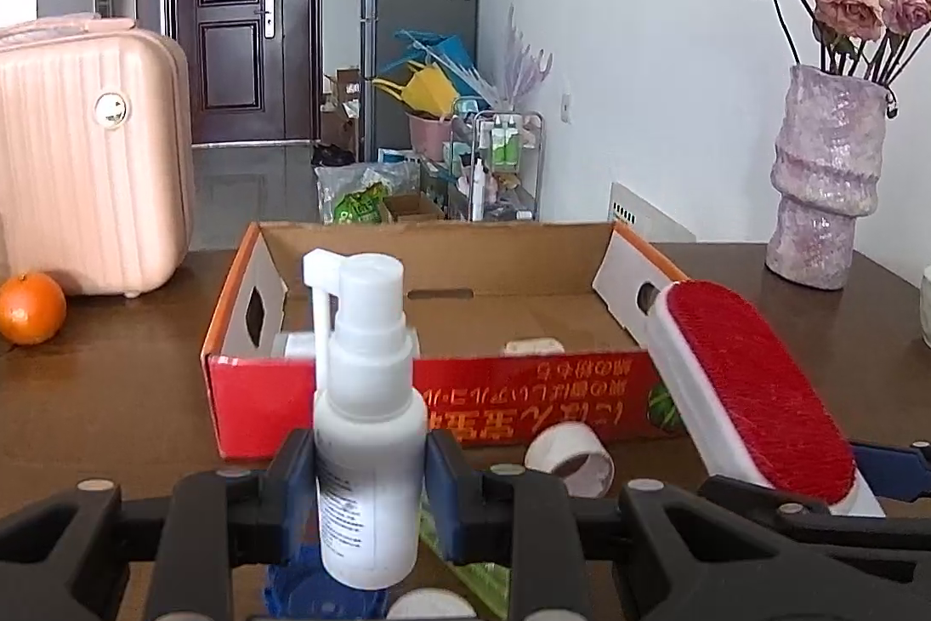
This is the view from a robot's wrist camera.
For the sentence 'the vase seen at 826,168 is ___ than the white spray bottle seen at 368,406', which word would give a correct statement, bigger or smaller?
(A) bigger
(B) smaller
(A)
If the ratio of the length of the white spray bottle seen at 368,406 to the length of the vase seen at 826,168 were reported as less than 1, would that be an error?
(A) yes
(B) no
(B)
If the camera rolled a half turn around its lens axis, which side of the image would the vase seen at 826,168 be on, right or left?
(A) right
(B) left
(B)
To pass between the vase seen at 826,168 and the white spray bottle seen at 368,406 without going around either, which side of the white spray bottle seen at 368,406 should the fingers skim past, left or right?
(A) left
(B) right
(B)
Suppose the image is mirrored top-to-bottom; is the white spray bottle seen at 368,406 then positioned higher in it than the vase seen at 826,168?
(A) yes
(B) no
(A)
